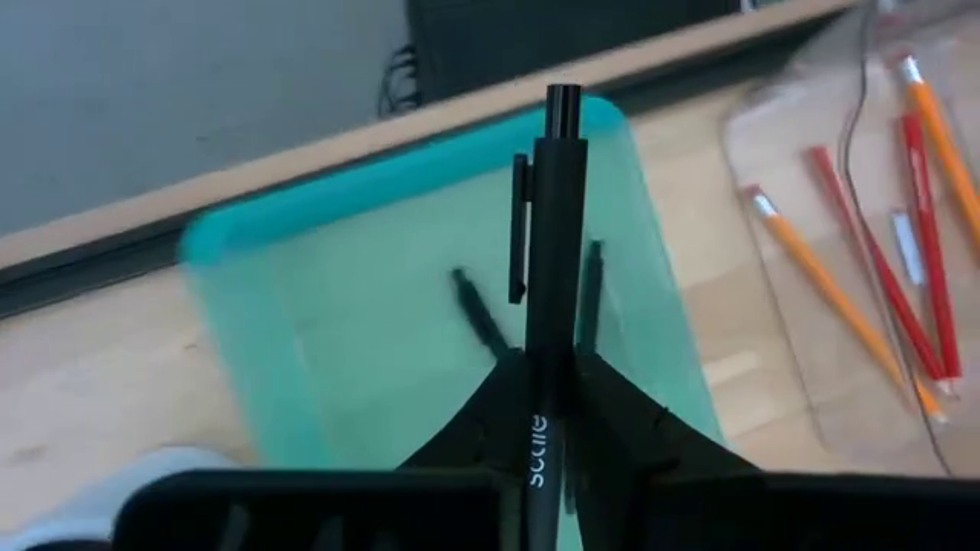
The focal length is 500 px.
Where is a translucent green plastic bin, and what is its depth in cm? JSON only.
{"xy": [322, 260], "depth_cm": 25.9}
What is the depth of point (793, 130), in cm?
28.6
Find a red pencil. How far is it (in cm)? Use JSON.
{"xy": [913, 140], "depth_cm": 29.3}
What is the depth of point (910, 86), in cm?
29.2
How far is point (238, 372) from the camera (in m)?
0.258
